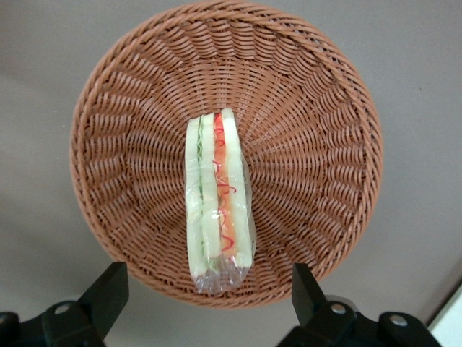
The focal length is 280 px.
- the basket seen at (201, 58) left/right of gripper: left
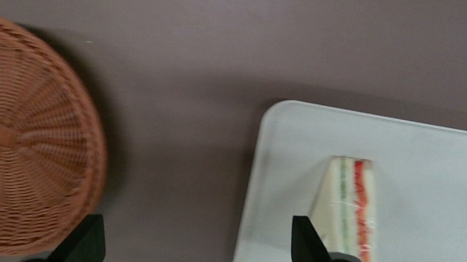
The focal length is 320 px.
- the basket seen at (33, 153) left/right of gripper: left
